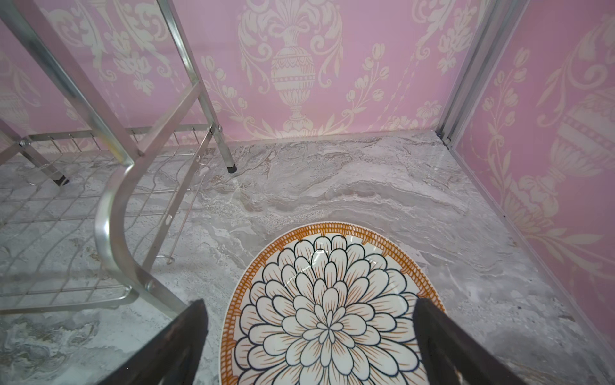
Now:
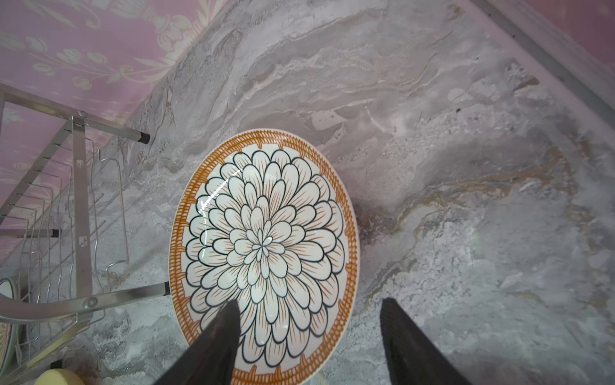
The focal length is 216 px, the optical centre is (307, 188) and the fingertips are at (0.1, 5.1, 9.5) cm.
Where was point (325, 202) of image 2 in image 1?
[410, 321]
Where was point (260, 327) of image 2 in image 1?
out of view
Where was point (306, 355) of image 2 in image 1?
out of view
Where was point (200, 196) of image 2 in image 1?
[287, 247]
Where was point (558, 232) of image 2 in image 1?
out of view
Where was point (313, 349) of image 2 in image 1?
out of view
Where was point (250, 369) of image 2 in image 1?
out of view
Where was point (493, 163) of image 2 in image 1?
[549, 365]
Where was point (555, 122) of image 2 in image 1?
[591, 357]
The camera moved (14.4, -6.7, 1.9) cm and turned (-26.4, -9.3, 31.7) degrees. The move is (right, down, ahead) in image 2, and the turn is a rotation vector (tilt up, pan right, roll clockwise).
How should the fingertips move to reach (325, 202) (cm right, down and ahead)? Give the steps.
Match in image 1: (410, 321)
Lens distortion: small
Without the rotation = (410, 321) rotated by (26.4, 9.3, -31.7) degrees = (473, 139)
Shift in x = 473 - 325 = 148 px
Pixels from centre = 473 - 307 = 166 px
Depth = (focal length * move right - pixels from centre * move ahead) / shift = (216 * 14.4 - 166 * 1.9) / 148 = (3110.4 - 315.4) / 148 = 2795 / 148 = 18.9 cm
Right of the camera = (x - centre x) * depth / focal length = (325 - 307) * 18.9 / 216 = 1.6 cm
Down from the camera = (y - centre y) * depth / focal length = (202 - 188) * 18.9 / 216 = 1.2 cm
Offset = (right, down, depth) - fingertips = (1.6, 1.2, 18.9) - (0.1, 5.1, 9.5) = (1.5, -3.9, 9.4) cm
Would the fingertips close on that exact spot? no
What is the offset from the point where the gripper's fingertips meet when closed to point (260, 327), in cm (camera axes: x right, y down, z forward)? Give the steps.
Match in image 1: out of view, so can't triangulate
Depth ≈ 20.8 cm
Right of the camera ≈ -4.6 cm
Down from the camera ≈ 12.5 cm
Offset = (right, down, depth) - fingertips = (-4.6, 12.5, 20.8) - (0.1, 5.1, 9.5) = (-4.7, 7.4, 11.3) cm
Would the fingertips close on that exact spot? no
